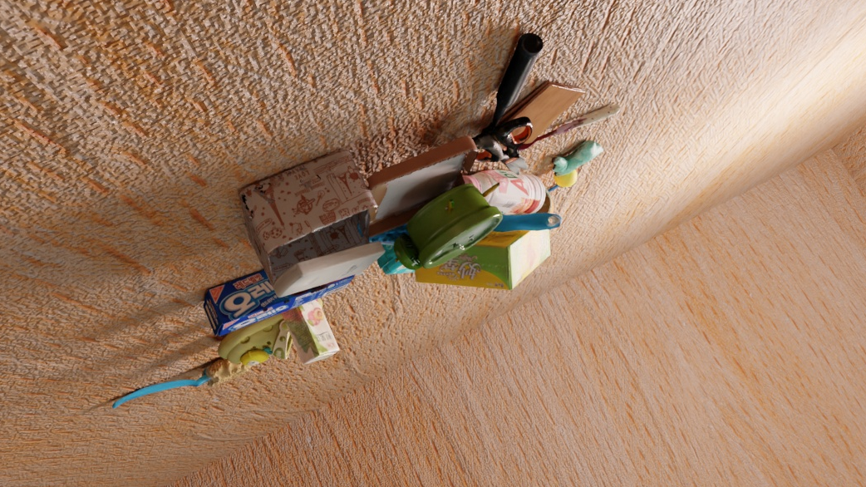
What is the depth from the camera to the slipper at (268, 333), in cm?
128.7
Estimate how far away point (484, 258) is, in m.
1.16
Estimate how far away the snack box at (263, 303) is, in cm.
108.4
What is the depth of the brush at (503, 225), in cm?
108.6
